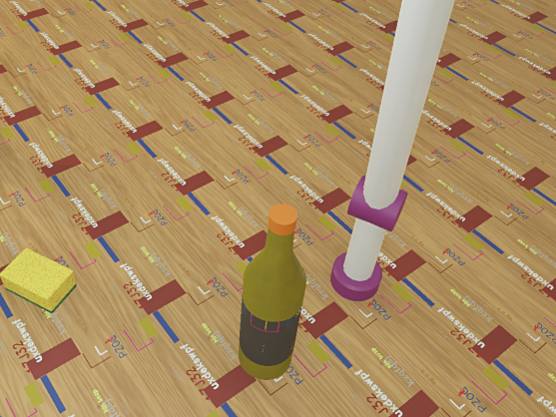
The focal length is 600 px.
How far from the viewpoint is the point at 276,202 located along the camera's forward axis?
105.4 centimetres

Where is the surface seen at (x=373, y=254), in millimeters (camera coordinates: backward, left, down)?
(-866, -137, 67)

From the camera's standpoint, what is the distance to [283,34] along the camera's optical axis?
4.694ft

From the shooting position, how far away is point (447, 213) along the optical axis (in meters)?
1.07

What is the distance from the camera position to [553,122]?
1.27 m

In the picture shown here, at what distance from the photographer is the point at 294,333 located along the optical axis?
0.77 m

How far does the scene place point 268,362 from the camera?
78.9cm

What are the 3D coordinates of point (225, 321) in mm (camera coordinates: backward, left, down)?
(-882, 79, 168)

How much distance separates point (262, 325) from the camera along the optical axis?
2.380 ft

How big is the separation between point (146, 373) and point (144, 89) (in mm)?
653

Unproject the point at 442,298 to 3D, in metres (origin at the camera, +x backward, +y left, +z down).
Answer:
(-0.944, -0.255, 0.140)

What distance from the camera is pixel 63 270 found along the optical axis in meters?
0.87

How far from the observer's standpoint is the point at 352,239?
34.01 inches
